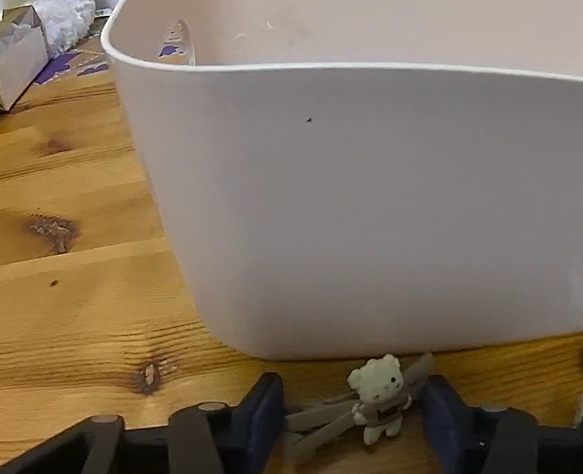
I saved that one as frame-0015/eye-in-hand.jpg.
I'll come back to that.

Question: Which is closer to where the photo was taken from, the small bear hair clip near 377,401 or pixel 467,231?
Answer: pixel 467,231

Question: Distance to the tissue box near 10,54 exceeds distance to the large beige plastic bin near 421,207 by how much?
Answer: ~23.5 cm

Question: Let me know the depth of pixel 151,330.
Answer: ~19.7 cm

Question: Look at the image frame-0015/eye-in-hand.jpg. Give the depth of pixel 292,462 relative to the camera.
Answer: ~15.4 cm

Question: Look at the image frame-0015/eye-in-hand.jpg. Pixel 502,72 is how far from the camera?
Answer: ~8.7 cm

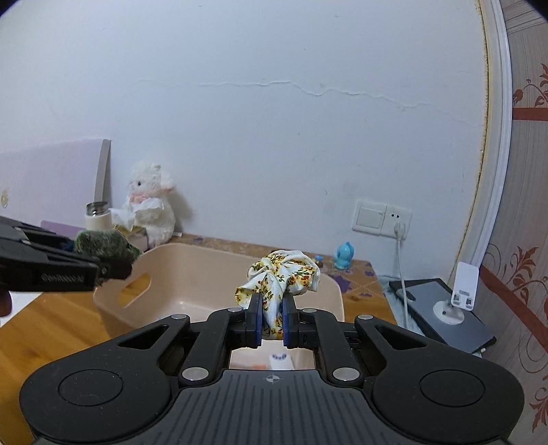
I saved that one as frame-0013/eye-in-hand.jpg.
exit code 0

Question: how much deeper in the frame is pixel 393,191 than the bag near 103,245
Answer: ~48.2 cm

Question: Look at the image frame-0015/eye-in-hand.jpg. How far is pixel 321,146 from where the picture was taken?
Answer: ~10.4 cm

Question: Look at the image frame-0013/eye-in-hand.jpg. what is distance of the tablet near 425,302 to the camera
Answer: ~61.0 cm

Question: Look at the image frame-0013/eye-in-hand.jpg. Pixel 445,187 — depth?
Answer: ~64.2 cm

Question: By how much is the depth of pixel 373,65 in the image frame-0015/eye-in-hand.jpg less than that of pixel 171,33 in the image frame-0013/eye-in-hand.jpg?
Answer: 45.0 cm

